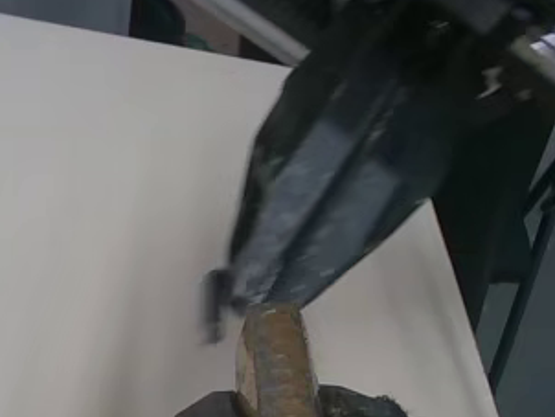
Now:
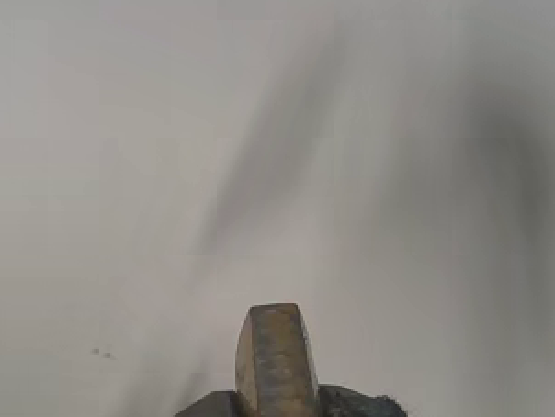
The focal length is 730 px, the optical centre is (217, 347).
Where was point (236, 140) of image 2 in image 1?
[89, 379]
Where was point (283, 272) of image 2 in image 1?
out of view
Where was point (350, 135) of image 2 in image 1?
[179, 329]
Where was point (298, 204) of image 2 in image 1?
[150, 414]
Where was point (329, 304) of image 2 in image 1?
out of view
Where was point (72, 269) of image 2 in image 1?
out of view
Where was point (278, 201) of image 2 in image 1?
out of view
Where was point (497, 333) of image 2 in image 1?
out of view
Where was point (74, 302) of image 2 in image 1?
out of view
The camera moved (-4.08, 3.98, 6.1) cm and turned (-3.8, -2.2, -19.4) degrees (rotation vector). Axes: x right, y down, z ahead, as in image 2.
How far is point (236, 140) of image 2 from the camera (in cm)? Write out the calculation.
Same point in image 1: (89, 379)
Lens distortion: small
With the camera's turn undone = (89, 379) rotated by (3.8, 2.2, 19.4) degrees = (122, 292)
Disparity in y = 292 − 140 = 152 px
Pixels from centre = 292 − 347 = -55 px
Depth = (focal length × move down − pixels from centre × move ahead) / disparity = (730 × 3.98 − (-55) × 6.1) / 152 = (2905.4 − (-335.5)) / 152 = 3240.9 / 152 = 21.3 cm
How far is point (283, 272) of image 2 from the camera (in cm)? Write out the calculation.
Same point in image 1: out of view, so can't triangulate
Depth by eye ≈ 18.6 cm
